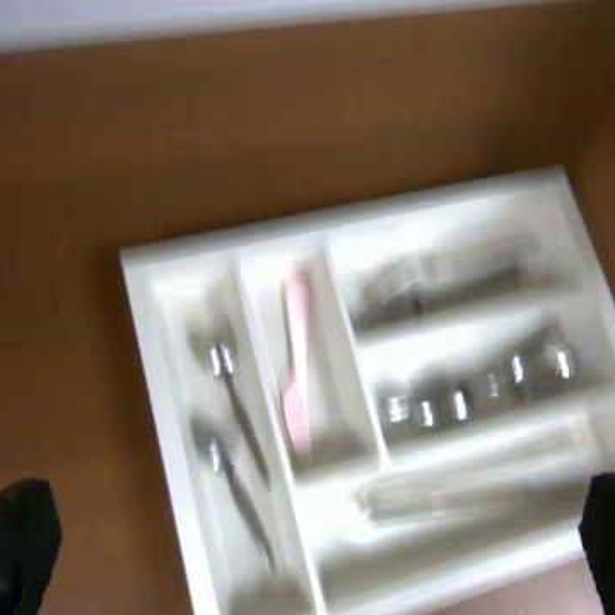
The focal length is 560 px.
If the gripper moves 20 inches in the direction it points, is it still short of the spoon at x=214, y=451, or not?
No
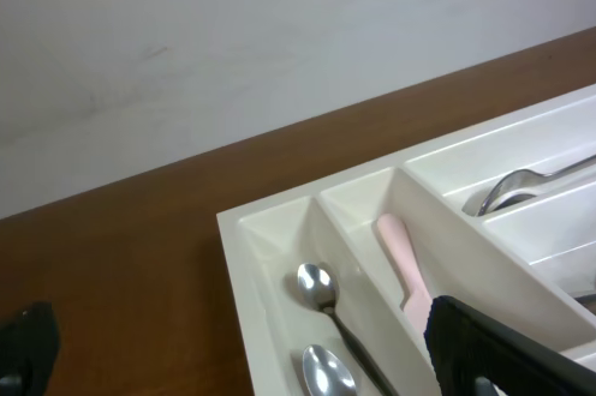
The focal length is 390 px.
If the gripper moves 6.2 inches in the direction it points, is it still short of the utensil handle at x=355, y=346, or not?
No
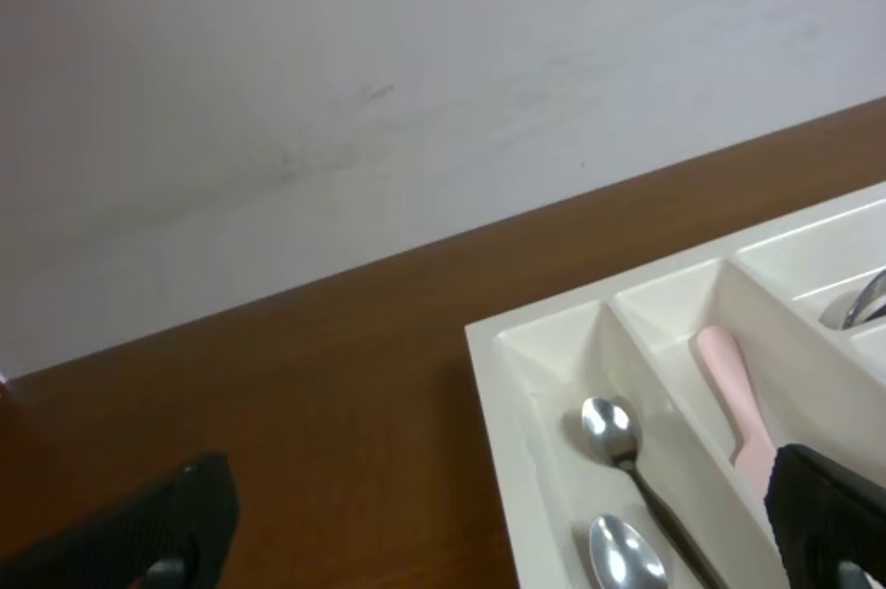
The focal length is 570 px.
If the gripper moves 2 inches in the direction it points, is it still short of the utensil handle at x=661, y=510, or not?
Yes
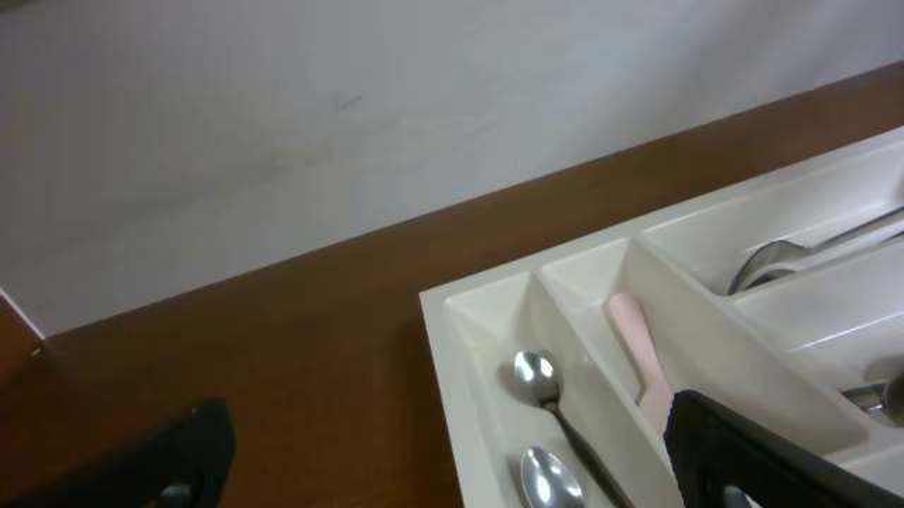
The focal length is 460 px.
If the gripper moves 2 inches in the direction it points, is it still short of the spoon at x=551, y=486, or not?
Yes
